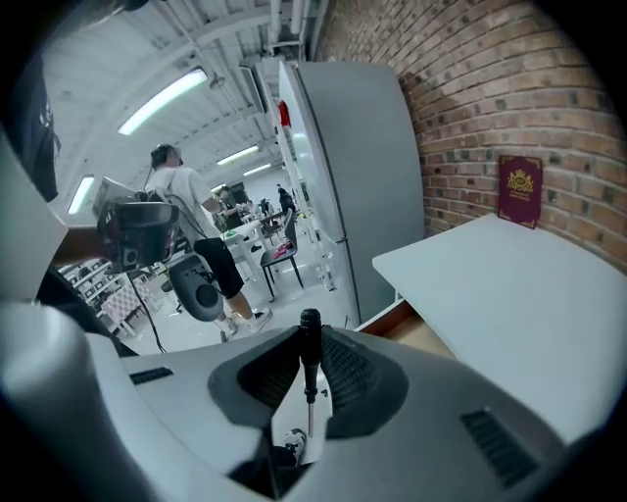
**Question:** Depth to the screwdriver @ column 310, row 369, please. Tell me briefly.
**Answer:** The screwdriver @ column 310, row 369 lies at roughly 100 mm from the camera.

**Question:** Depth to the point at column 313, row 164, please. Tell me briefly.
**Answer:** The point at column 313, row 164 lies at roughly 552 mm from the camera.

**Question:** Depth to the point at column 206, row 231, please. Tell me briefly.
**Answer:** The point at column 206, row 231 lies at roughly 856 mm from the camera.

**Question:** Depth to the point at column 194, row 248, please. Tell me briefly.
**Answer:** The point at column 194, row 248 lies at roughly 780 mm from the camera.

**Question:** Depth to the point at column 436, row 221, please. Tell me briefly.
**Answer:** The point at column 436, row 221 lies at roughly 683 mm from the camera.

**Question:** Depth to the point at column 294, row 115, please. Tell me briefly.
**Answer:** The point at column 294, row 115 lies at roughly 519 mm from the camera.

